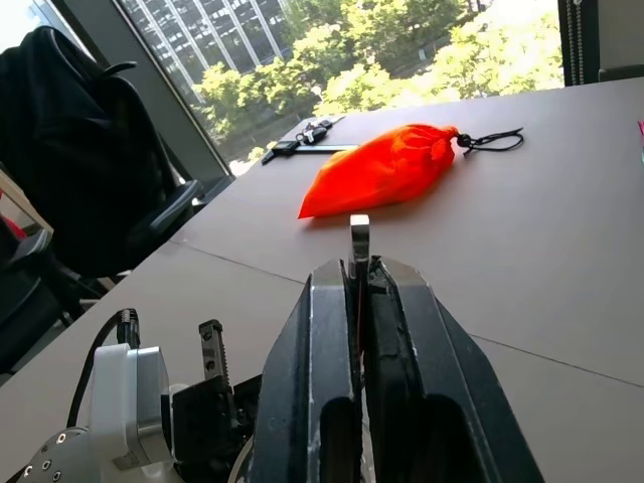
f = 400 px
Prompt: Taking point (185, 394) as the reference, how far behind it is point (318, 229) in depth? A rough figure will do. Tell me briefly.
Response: Around 313 mm, I think.

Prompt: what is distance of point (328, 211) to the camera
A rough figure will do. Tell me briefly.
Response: 508 mm.

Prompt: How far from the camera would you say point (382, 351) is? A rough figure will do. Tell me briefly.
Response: 65 mm or so.

